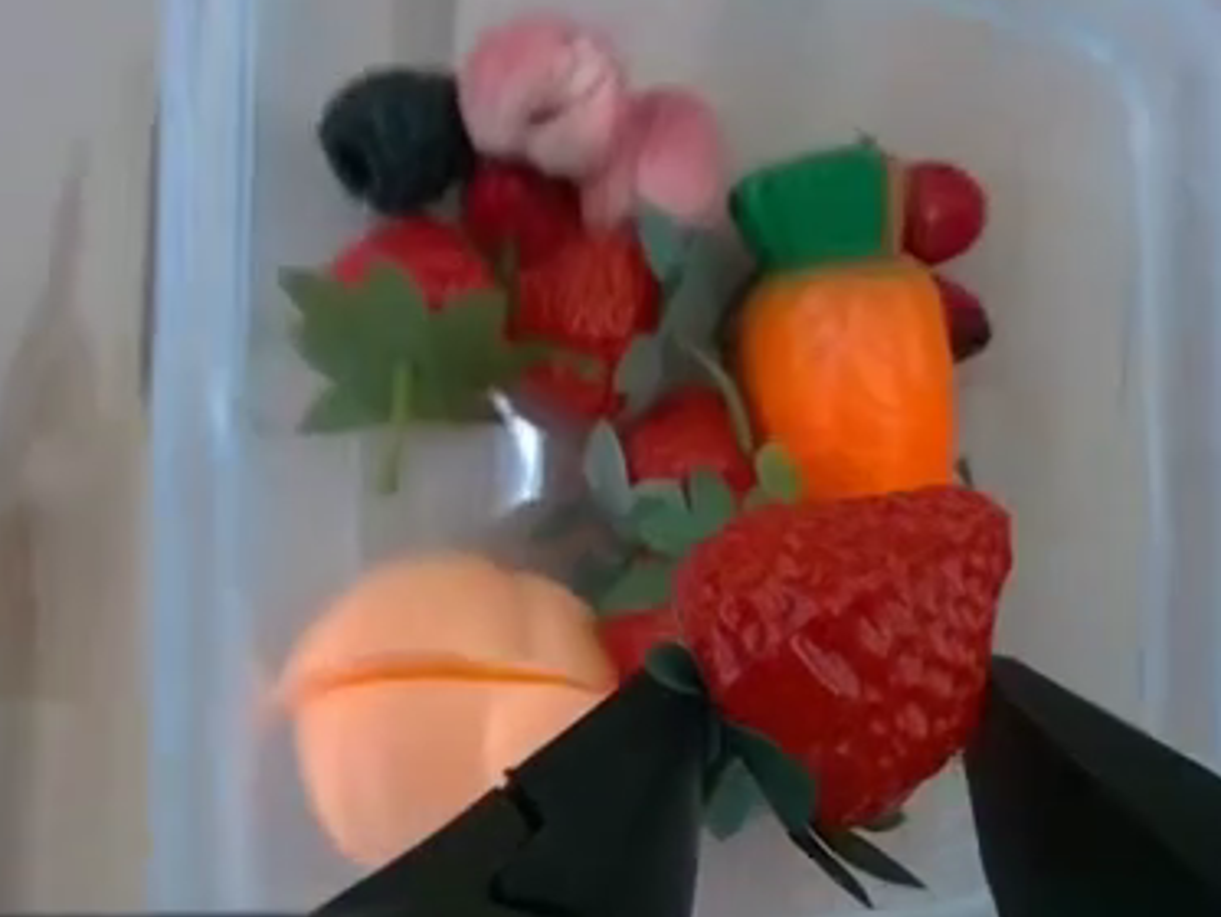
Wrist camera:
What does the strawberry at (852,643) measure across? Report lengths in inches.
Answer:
Around 1.0 inches across.
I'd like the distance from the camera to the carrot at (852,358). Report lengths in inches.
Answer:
About 7.6 inches.
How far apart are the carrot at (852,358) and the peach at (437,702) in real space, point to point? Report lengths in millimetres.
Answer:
About 94 millimetres apart.
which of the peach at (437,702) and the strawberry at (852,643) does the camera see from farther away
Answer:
The peach lies farther out.
